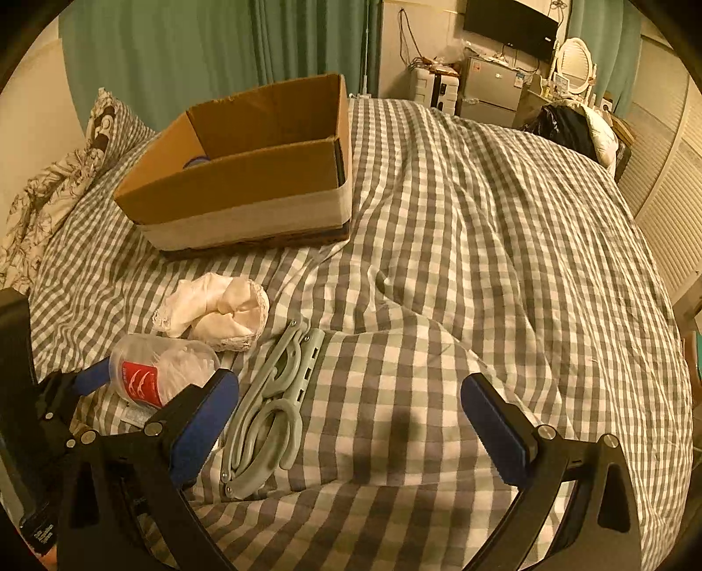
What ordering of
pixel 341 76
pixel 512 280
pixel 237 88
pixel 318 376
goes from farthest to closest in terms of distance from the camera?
1. pixel 237 88
2. pixel 341 76
3. pixel 512 280
4. pixel 318 376

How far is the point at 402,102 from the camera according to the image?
0.440 metres

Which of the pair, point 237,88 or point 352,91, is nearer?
point 237,88

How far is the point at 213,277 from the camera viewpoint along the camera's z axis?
0.620 feet

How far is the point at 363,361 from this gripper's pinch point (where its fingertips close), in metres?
0.033

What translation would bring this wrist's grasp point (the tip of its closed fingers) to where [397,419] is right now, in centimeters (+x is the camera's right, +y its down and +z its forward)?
(2.4, 2.9, 0.2)

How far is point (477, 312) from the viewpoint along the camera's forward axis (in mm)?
214

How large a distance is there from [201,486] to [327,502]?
10.4 centimetres

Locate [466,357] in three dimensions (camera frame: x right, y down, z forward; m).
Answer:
(0.077, 0.042, 0.165)

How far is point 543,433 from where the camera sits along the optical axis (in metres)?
0.060

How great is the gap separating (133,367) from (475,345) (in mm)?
261

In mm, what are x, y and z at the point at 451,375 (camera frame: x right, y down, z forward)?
(62, 49, 152)

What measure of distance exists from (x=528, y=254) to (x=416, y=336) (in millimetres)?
177

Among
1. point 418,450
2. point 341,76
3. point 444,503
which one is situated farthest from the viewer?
point 341,76

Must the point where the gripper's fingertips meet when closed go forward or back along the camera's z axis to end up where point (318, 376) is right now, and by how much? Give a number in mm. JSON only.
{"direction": "forward", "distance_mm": 30}

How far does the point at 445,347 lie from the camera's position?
0.170 m

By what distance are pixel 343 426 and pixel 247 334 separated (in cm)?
8.8

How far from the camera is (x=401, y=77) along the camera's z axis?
4.899 ft

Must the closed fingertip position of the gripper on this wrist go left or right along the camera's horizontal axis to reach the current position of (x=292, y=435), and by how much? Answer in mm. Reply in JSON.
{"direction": "left", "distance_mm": 33}

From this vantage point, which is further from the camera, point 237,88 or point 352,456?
point 237,88

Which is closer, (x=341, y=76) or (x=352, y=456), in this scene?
(x=352, y=456)

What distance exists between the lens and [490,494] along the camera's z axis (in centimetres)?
9.0

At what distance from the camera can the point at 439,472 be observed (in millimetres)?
113

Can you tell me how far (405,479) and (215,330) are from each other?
154mm

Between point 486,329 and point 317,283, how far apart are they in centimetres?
14.4

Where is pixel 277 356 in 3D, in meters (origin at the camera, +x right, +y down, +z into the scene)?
(-0.048, 0.040, 0.169)

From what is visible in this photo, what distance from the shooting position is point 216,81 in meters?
1.039
